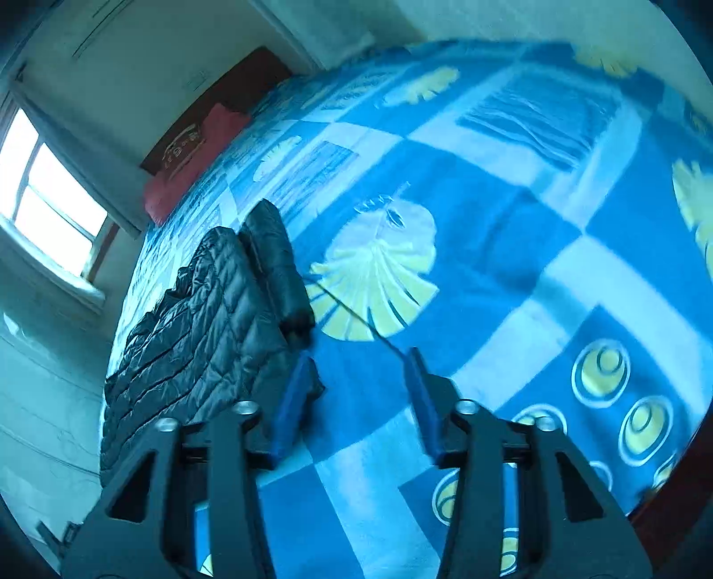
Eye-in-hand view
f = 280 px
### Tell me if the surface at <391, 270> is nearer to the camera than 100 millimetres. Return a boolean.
False

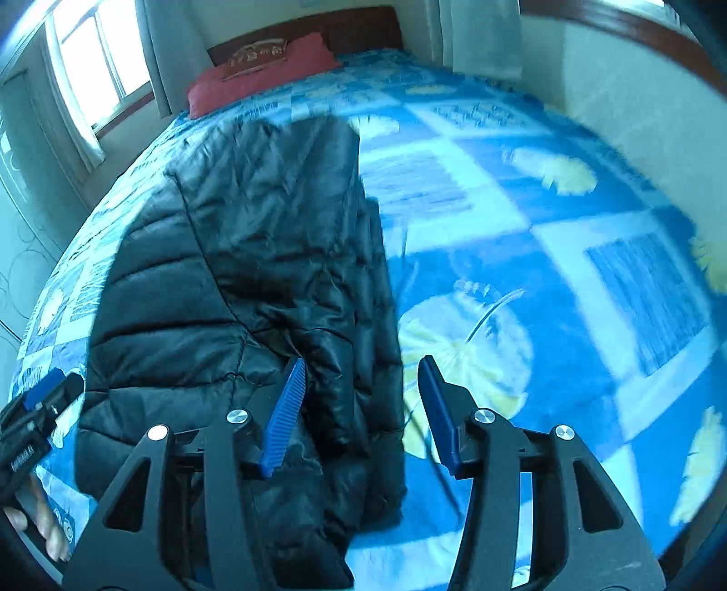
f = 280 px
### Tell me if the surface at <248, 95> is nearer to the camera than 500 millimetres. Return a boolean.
False

